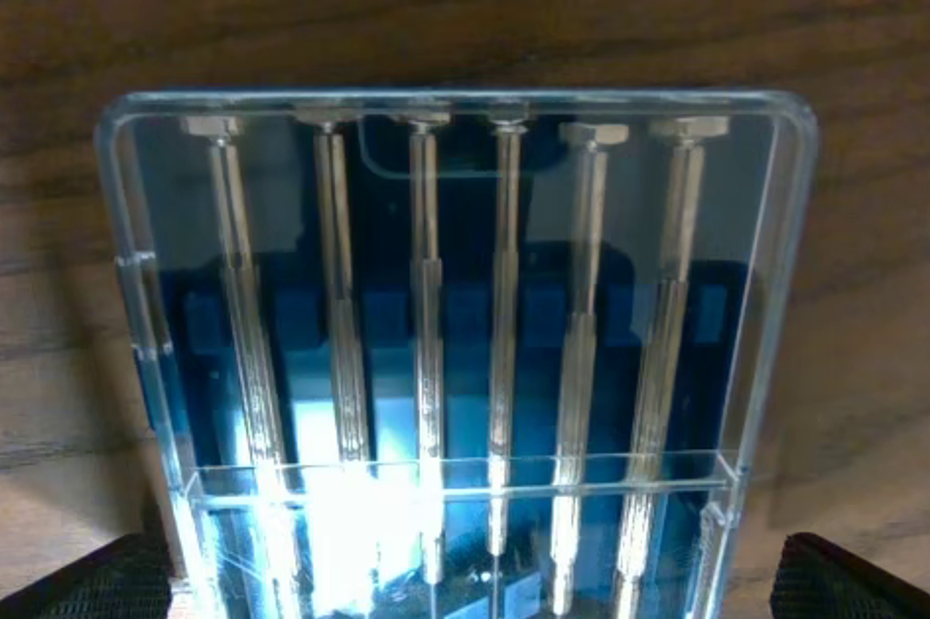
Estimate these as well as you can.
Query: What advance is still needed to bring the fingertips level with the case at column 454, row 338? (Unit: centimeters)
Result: 0.6cm
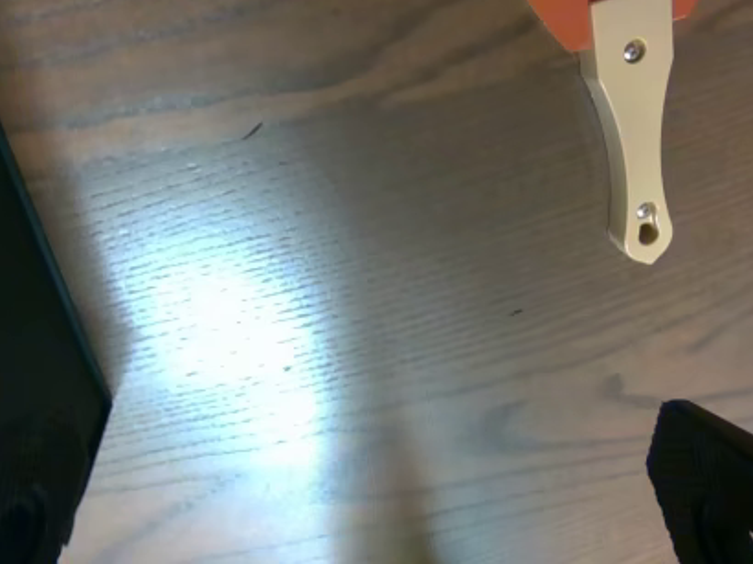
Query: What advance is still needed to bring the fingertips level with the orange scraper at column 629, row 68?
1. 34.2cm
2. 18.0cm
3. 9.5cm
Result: 2
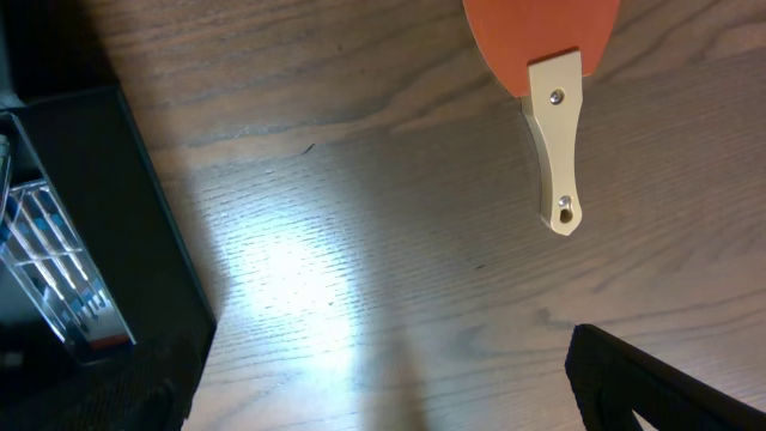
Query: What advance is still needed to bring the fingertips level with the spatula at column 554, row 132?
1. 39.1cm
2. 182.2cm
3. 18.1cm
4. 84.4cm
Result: 3
